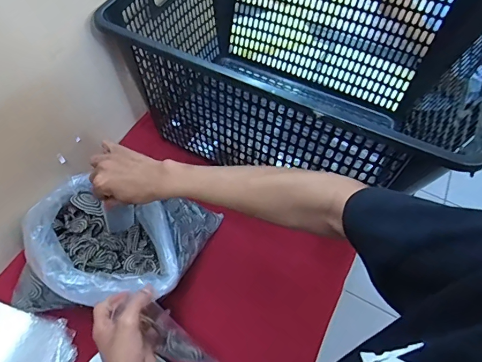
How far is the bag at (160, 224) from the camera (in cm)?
62.8
